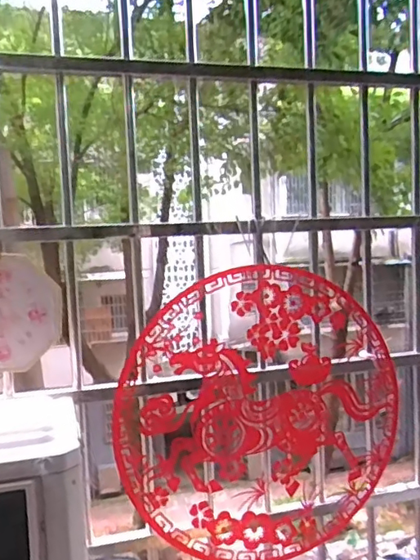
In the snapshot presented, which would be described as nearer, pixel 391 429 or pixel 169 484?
pixel 169 484

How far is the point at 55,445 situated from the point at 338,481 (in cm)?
37.4

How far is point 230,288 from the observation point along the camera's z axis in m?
0.340

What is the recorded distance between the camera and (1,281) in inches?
34.09

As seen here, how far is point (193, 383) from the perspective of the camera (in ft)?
1.102

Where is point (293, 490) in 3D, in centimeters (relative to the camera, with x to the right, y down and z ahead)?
(5.6, 14.1, 35.6)

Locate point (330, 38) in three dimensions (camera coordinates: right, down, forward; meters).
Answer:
(0.535, -1.070, 2.429)

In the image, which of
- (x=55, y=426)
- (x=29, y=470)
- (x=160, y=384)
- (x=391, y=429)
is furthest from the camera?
(x=55, y=426)

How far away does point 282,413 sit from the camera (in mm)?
354

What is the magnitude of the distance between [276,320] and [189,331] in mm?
59

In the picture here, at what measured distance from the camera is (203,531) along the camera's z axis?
13.38 inches

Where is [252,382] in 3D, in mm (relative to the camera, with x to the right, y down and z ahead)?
(27, 66, 347)

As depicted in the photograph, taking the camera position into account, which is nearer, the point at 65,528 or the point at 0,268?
the point at 65,528

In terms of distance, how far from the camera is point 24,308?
86.7 centimetres

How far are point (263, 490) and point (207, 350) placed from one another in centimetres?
10.1

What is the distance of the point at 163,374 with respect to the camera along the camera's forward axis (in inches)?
13.01

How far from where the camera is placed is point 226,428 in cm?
34.4

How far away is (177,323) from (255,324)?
0.051 meters

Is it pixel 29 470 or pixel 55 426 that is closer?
pixel 29 470

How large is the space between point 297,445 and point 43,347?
2.004ft

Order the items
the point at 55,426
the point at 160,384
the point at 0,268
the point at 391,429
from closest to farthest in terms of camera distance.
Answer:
the point at 160,384
the point at 391,429
the point at 55,426
the point at 0,268

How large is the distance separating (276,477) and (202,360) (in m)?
0.095

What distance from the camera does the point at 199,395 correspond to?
13.32 inches
